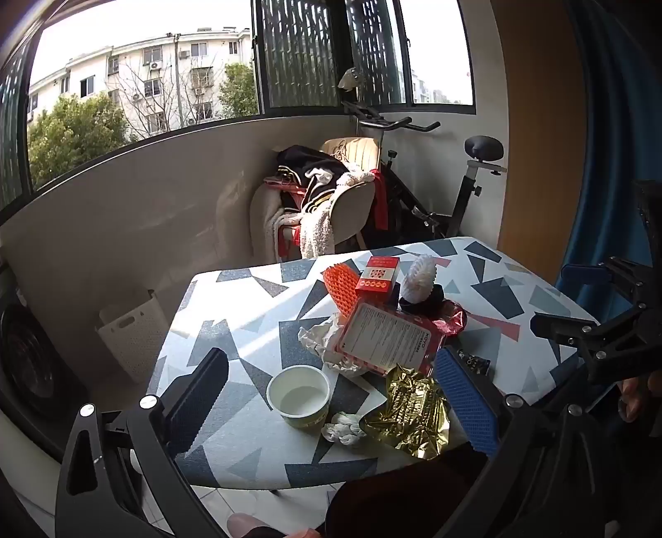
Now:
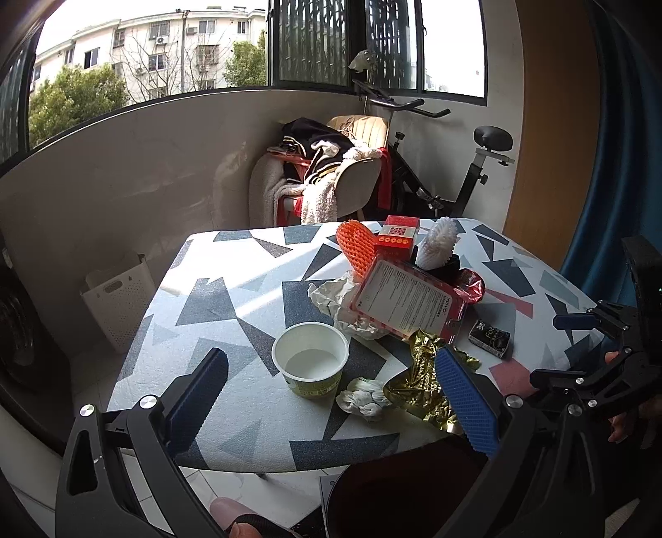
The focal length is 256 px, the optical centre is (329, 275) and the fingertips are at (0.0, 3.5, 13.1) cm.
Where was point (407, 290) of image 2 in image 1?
[387, 330]
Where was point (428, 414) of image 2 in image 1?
[400, 442]
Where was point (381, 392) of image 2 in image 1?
[357, 425]
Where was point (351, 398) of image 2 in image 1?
[332, 430]
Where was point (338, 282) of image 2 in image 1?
[324, 325]
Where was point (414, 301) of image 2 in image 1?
[394, 339]
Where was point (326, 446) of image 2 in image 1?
[315, 468]
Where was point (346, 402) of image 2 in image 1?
[328, 433]
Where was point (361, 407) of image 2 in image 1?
[340, 437]
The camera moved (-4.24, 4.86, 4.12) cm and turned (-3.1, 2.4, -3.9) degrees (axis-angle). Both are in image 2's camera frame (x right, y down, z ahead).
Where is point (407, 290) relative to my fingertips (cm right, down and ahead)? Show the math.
Same point in image 1: (387, 330)
Lens distortion: small
With the camera's turn undone = (387, 330) rotated by (3.1, -2.4, 3.9) degrees = (372, 319)
Parallax in x = 372 - 407 = -35 px
Pixels from centre = 372 - 329 = 43 px
Depth = (focal length · move right - pixels from centre · move ahead) / parallax = (256 · (-4.24) - 43 · 4.12) / (-35) = (-1085.44 - 177.16) / (-35) = -1262.6 / (-35) = 36.1 cm
Right of the camera ≈ 11.4 cm
Down from the camera ≈ 2.3 cm
From the fingertips = (right, down, depth) - fingertips = (11.4, 2.3, 36.1) - (0.0, 3.5, 13.1) = (11.4, -1.2, 23.0) cm
Between the fingers? no
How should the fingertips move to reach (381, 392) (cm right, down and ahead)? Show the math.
Same point in image 1: (357, 425)
Lens distortion: significant, but it mostly cancels in the depth
With the camera's turn undone = (357, 425) rotated by (3.1, -2.4, 3.9) degrees = (336, 408)
Parallax in x = 336 - 381 = -45 px
Pixels from centre = 336 - 329 = 7 px
Depth = (focal length · move right - pixels from centre · move ahead) / parallax = (256 · (-4.24) - 7 · 4.12) / (-45) = (-1085.44 - 28.84) / (-45) = -1114.28 / (-45) = 24.8 cm
Right of the camera ≈ 5.6 cm
Down from the camera ≈ 12.4 cm
From the fingertips = (right, down, depth) - fingertips = (5.6, 12.4, 24.8) - (0.0, 3.5, 13.1) = (5.6, 8.9, 11.7) cm
Between the fingers? no
